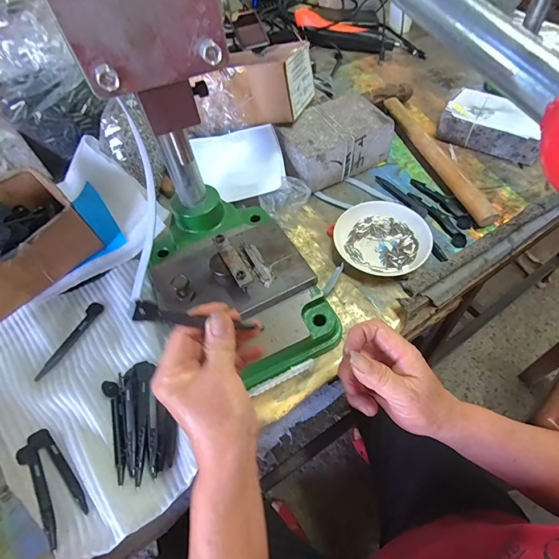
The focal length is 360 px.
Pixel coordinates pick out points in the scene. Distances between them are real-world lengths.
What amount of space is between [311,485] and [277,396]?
533mm

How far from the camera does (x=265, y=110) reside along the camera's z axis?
19.62 inches

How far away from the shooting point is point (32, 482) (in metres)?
0.323

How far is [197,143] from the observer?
0.498 metres

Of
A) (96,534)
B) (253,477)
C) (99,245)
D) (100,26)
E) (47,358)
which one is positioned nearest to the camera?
(100,26)

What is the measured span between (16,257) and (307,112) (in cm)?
40.0

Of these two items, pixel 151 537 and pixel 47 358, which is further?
pixel 47 358

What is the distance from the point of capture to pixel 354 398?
0.298 m

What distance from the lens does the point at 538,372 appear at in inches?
32.23

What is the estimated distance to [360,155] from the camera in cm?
51.0

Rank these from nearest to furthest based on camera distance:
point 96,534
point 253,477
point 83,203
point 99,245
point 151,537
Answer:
point 253,477 < point 96,534 < point 151,537 < point 99,245 < point 83,203

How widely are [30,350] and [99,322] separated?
68 millimetres

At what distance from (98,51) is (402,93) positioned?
54.2cm

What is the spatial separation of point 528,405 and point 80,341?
92.5 cm

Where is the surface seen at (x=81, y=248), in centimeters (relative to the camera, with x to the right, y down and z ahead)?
(-22.8, -3.5, 44.4)

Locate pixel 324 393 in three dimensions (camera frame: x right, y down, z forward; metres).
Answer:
(0.048, 0.118, 0.359)

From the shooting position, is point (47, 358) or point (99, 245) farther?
point (99, 245)

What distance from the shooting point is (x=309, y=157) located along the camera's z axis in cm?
47.1

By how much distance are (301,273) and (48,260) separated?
0.921 feet

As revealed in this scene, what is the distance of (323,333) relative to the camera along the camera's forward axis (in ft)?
1.177

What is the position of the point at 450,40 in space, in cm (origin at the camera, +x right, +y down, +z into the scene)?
(34.4, -47.5, 71.9)

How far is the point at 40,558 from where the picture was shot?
294 mm

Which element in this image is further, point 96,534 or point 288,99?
point 288,99
